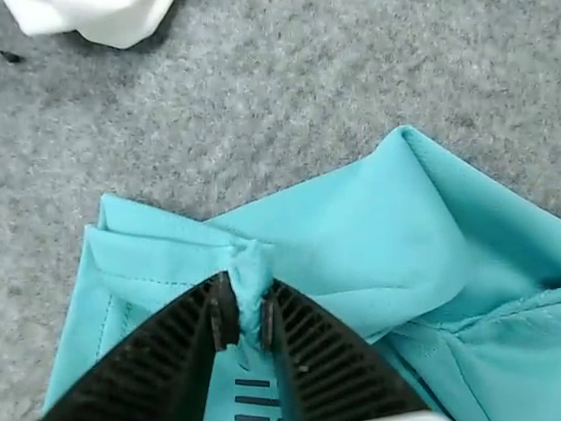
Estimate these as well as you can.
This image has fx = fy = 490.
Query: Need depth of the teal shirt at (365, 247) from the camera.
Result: ~15.7cm
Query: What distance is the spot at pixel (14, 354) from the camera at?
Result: ~16.5cm
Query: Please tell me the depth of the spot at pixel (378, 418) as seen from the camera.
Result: ~8.1cm
